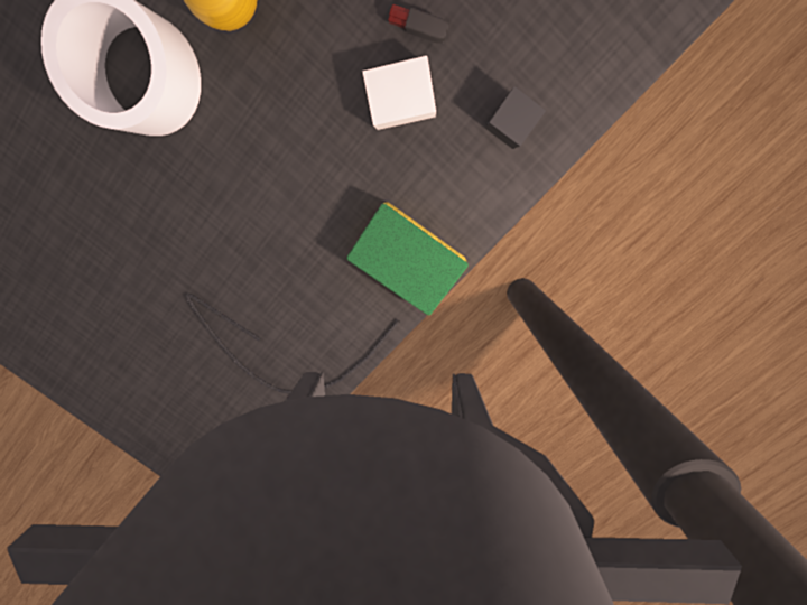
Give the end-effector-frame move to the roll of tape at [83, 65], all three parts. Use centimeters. Left 27.3cm, up 15.5cm, forward 25.3cm.
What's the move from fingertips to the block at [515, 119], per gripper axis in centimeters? Right 8.6cm, up 11.0cm, forward 23.4cm.
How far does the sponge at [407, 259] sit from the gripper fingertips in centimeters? About 23.4cm.
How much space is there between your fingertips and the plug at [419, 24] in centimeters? About 31.3cm.
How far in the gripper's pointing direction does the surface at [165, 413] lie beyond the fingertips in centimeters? About 26.7cm.
